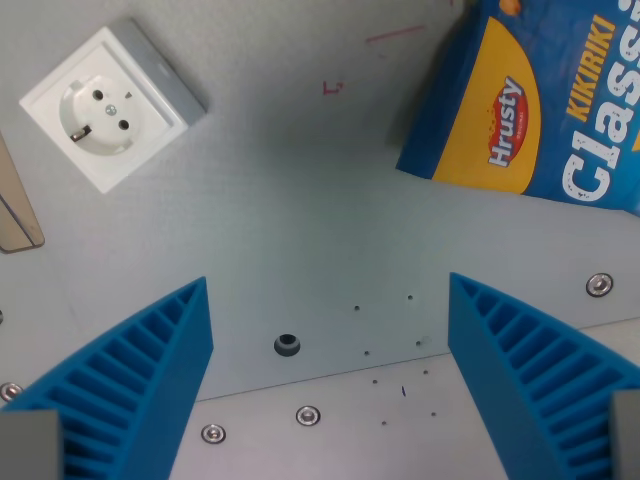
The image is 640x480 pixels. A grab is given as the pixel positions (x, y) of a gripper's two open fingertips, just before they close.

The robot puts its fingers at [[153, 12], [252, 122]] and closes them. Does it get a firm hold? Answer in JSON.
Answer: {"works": false, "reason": "misses"}

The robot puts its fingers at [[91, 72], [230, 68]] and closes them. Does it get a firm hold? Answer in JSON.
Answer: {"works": false, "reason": "finger_hits_object"}

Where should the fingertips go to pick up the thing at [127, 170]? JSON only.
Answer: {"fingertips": [[66, 42], [170, 162]]}

